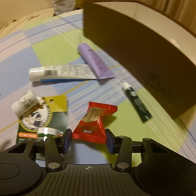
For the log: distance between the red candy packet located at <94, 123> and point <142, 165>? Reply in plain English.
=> I'd say 9.2 centimeters.
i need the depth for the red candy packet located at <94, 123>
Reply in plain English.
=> 14.0 centimeters, roughly.
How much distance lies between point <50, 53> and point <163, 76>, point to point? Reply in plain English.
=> About 26.3 centimeters, straight-line.
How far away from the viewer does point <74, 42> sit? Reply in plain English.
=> Close to 30.2 centimeters.
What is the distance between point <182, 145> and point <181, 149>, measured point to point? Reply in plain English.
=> About 0.9 centimeters.
